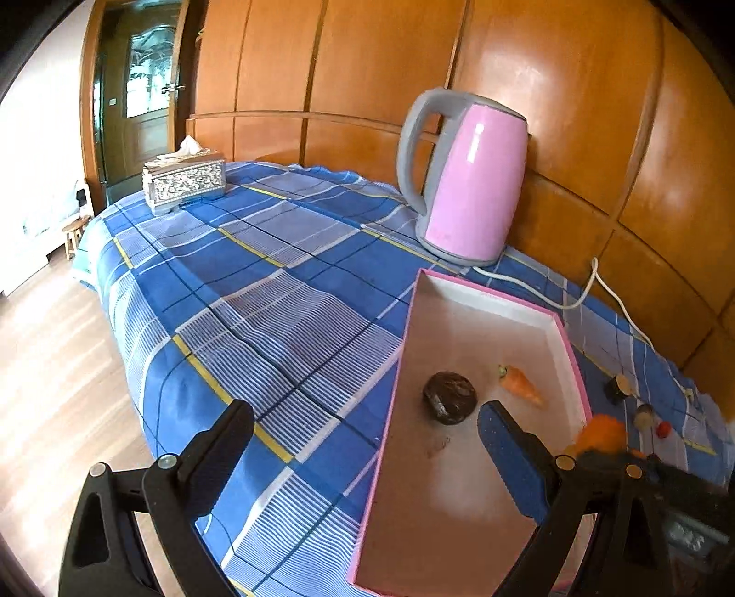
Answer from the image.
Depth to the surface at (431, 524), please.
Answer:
0.143 m.
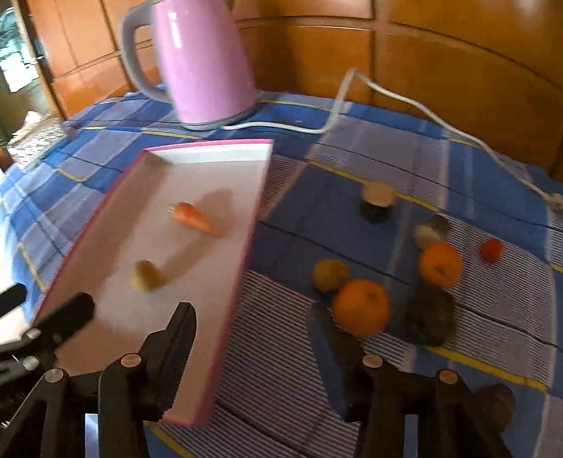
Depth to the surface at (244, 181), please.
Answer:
0.303 m.
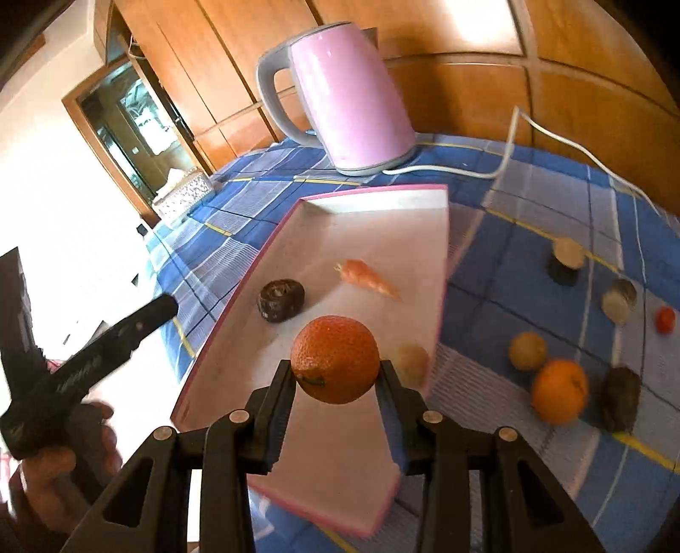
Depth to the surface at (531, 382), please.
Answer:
0.132 m.
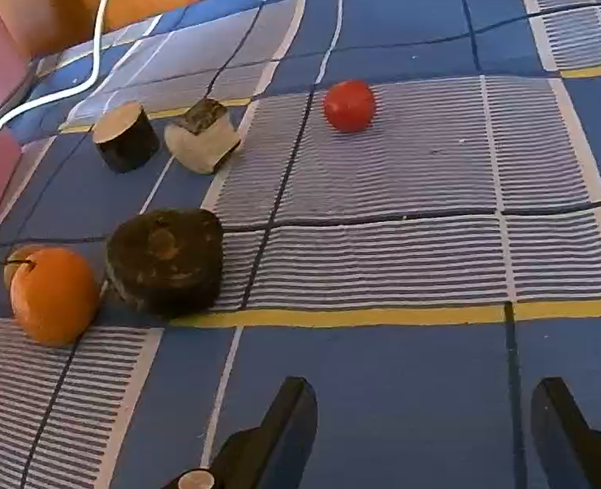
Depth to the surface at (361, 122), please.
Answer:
0.231 m.
